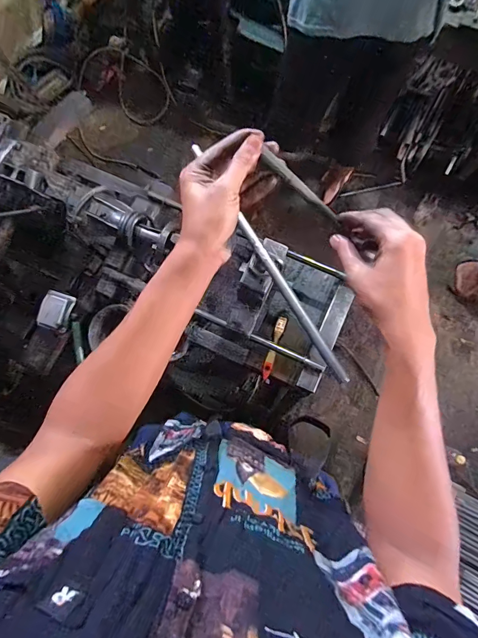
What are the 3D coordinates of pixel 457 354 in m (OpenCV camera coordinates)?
(0.876, 0.141, 1.490)

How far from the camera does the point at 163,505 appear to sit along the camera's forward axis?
31.4 centimetres

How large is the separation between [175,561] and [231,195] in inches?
11.94

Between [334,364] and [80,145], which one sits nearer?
[334,364]

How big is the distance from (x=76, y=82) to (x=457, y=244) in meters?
1.873

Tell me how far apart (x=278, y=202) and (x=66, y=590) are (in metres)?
1.495

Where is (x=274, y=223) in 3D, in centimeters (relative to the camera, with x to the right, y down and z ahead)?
(15.2, -40.5, 157.7)

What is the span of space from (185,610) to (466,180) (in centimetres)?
179.3

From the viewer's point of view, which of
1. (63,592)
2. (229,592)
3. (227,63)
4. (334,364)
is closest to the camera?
(63,592)

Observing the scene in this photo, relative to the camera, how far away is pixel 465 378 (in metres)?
1.470

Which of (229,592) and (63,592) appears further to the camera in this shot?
(229,592)

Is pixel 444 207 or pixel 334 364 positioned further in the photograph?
pixel 444 207

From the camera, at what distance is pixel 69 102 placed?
40.41 inches

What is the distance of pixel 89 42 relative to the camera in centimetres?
175.9

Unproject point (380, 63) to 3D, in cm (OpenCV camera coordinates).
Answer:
(51.6, -93.3, 136.4)

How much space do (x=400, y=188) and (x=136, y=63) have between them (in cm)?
131.9

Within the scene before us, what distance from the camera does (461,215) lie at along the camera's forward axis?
1.599 m

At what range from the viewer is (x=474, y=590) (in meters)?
0.978

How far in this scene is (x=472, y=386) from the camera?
145.9 cm

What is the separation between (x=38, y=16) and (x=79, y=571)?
232.5cm

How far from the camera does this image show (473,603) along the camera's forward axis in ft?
3.205

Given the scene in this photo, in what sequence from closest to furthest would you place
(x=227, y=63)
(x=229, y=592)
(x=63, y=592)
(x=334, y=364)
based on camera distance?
(x=63, y=592) → (x=229, y=592) → (x=334, y=364) → (x=227, y=63)

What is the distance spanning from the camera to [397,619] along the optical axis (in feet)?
0.849
